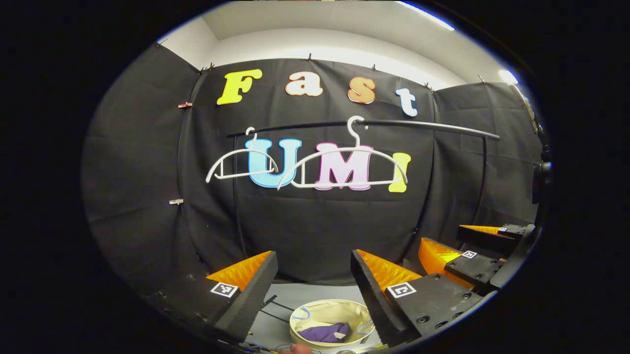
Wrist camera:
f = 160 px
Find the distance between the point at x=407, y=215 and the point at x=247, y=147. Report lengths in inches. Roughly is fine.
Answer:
48 inches.
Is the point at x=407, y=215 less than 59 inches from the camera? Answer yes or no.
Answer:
Yes.
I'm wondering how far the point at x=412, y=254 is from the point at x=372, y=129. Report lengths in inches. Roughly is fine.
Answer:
47 inches.
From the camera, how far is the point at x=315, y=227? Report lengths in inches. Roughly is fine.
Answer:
37 inches.
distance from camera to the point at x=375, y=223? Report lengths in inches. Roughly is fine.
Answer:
38 inches.
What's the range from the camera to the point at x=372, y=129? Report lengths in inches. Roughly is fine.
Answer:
36 inches.
